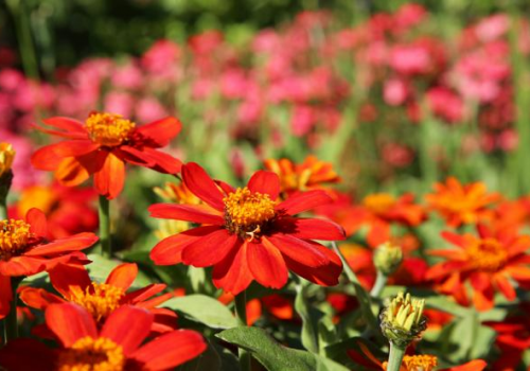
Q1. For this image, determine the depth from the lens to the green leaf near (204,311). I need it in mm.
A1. 329

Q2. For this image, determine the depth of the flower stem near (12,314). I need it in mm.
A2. 299

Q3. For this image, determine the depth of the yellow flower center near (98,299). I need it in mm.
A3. 293

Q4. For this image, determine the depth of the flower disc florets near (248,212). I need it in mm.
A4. 316

